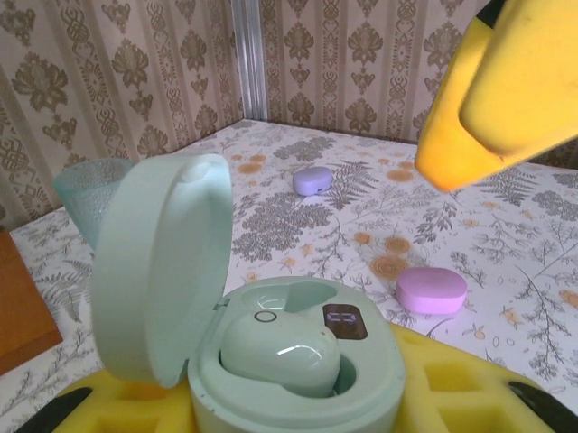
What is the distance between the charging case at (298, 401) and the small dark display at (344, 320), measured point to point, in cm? My estimate is 3 centimeters.
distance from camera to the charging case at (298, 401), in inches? Somewhere near 2 inches.
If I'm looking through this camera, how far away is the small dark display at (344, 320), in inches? It's roughly 3 inches from the lens.
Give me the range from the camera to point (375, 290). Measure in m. 0.34 meters or so.
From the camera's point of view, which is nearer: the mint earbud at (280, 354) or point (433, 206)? The mint earbud at (280, 354) is nearer.
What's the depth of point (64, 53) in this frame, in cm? Depth: 47 centimeters.
